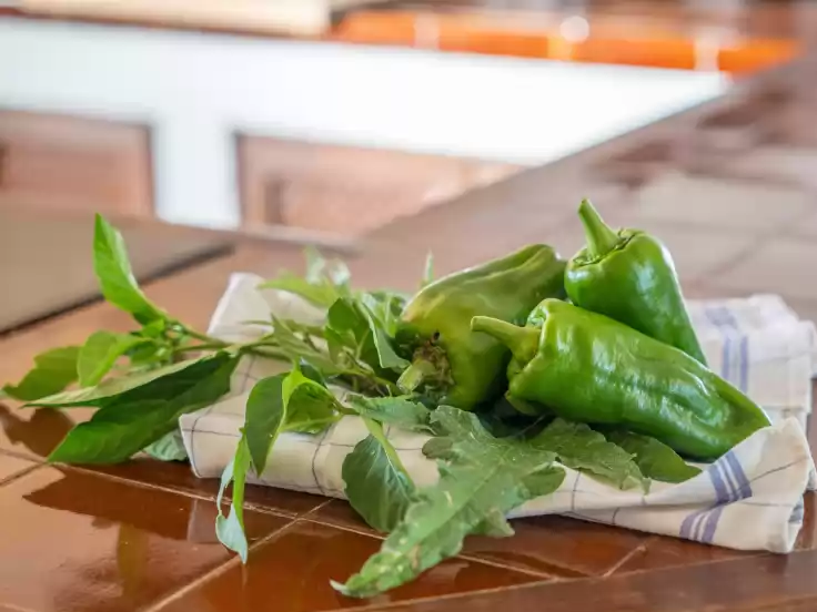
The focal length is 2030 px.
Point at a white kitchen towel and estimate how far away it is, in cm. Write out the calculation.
Position in the image: (668, 509)
Edges: (184, 416), (806, 442)
Size in pixels = sqrt((806 - 184)^2 + (442 - 416)^2) = 623 px
True size ≈ 29.6 cm
Distance from the camera = focal length * true size / size in pixels = 2030 * 29.6 / 623 = 96.4 cm
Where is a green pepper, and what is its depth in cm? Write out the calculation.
Position in the image: (621, 379)
Edges: (472, 324), (765, 426)
Size in pixels = sqrt((765 - 472)^2 + (426 - 324)^2) = 310 px
True size ≈ 14.6 cm
Distance from the camera = focal length * true size / size in pixels = 2030 * 14.6 / 310 = 95.6 cm
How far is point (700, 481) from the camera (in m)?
0.93
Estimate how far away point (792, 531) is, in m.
0.91
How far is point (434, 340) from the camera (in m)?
0.98
